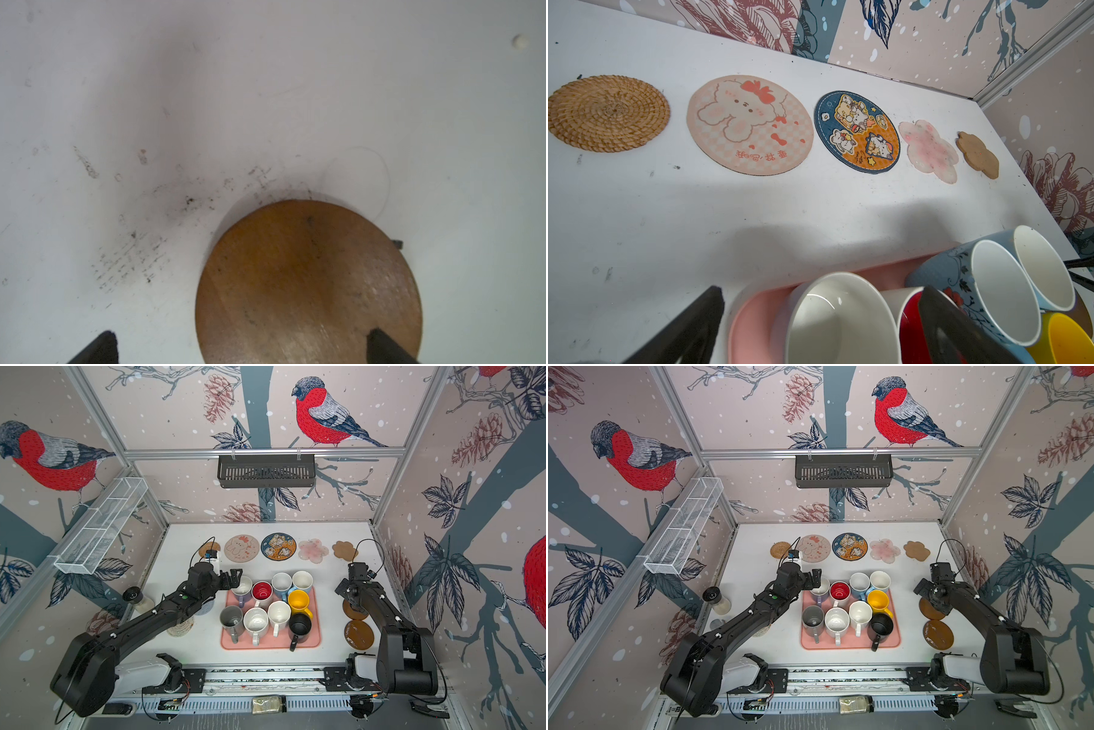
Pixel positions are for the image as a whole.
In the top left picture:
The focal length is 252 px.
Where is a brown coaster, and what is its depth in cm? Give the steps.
Position in the image: (304, 280)
Endpoints: (195, 312), (422, 312)
Span in pixels = 422 - 195 = 227 px
Real span ≈ 10.9 cm
Distance from the camera = focal length * real span / span in pixels = 252 * 10.9 / 227 = 12.1 cm
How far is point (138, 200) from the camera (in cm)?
13.8
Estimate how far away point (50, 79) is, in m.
0.139
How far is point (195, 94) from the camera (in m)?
0.132
